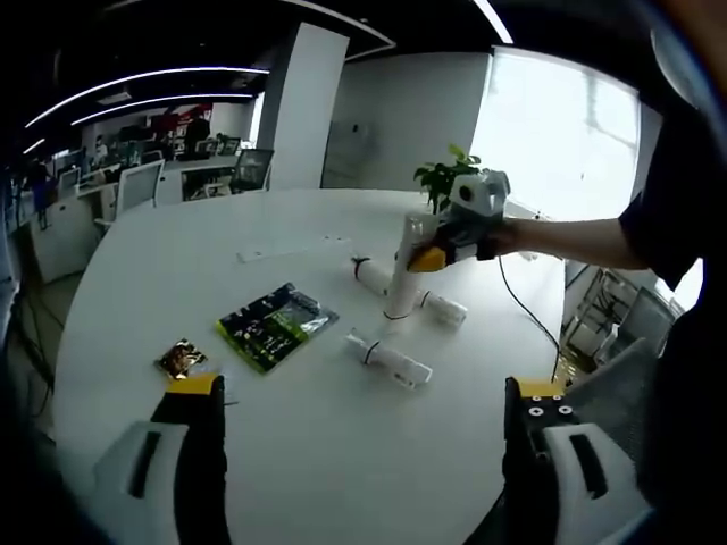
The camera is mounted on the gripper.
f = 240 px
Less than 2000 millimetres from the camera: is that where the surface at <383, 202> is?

yes

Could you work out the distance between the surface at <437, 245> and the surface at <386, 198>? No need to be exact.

The real-world distance between the surface at <437, 245> and the surface at <386, 198> is approximately 1001 millimetres.

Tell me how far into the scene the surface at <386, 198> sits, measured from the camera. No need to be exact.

From the viewpoint of this photo, the surface at <386, 198> is 1236 millimetres away.

